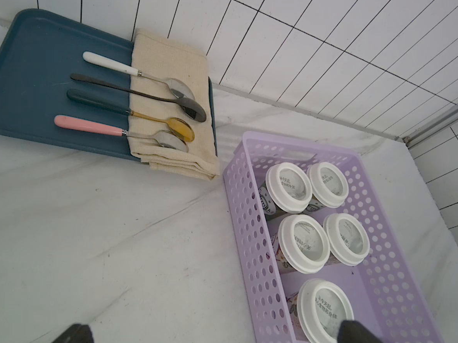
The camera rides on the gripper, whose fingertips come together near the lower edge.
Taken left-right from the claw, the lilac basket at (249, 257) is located 6 centimeters to the right.
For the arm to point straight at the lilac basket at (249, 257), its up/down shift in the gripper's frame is 15 centimeters down.
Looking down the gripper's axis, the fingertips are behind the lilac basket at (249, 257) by 20 centimeters.
